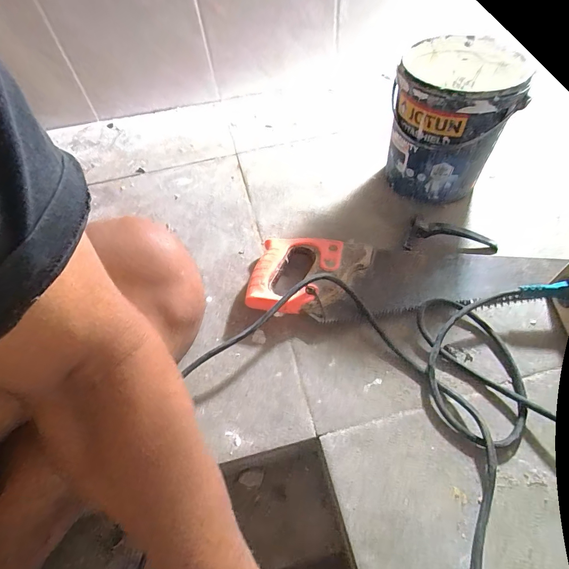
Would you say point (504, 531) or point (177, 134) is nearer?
point (504, 531)

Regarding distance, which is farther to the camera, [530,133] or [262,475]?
[530,133]

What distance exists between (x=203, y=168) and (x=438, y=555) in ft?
2.018

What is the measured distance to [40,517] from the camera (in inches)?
11.07

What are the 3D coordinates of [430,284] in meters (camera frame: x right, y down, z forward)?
(0.190, 0.000, 0.464)

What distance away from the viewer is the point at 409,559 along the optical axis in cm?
30.6

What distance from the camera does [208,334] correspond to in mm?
442

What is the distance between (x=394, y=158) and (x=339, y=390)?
0.360 metres

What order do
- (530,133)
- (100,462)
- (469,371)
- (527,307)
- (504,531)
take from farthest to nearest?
(530,133) → (527,307) → (469,371) → (504,531) → (100,462)

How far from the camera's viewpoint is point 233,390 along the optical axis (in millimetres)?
400

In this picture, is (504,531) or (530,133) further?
(530,133)

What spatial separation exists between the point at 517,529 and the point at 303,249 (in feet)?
1.181

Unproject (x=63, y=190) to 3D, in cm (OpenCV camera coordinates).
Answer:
(-10.8, -4.6, 17.5)

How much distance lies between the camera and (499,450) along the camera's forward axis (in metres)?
0.348

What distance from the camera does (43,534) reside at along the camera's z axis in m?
0.289

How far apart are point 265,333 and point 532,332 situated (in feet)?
1.042

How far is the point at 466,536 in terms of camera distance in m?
0.312

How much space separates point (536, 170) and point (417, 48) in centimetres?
25.6

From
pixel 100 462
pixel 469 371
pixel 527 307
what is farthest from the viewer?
pixel 527 307

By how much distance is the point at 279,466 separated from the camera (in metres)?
0.434

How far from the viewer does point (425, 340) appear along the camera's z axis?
414 millimetres

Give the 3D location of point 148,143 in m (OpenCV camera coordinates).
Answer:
(-0.267, -0.277, 0.701)

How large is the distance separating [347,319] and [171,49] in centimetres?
66.7
